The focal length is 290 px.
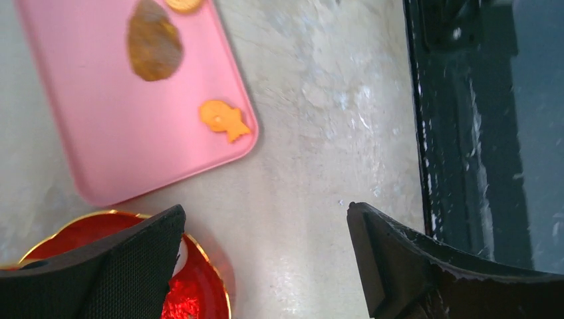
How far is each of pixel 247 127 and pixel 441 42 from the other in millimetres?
255

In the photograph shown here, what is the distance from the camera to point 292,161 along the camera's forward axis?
1.111 ft

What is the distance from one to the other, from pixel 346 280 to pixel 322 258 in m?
0.037

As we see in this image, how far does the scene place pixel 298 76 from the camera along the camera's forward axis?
34.5cm

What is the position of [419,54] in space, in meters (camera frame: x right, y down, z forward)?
(0.162, -0.131, 0.344)

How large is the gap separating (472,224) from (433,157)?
0.090 meters

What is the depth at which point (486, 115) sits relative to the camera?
337 mm

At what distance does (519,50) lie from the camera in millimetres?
342

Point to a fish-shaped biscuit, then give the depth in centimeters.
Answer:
(225, 120), 33.0 centimeters

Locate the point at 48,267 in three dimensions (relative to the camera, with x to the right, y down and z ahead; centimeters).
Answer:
(-6.0, 2.7, 7.2)

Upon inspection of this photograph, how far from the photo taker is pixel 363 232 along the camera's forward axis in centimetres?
13.8

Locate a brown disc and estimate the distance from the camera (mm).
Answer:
(154, 43), 324 mm

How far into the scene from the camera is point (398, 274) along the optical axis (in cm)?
9.8

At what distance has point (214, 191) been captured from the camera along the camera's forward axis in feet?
1.101

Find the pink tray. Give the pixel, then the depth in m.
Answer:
[120, 153], 0.336 m

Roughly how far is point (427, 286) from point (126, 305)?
0.095 m

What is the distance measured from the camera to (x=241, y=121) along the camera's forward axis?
0.331m
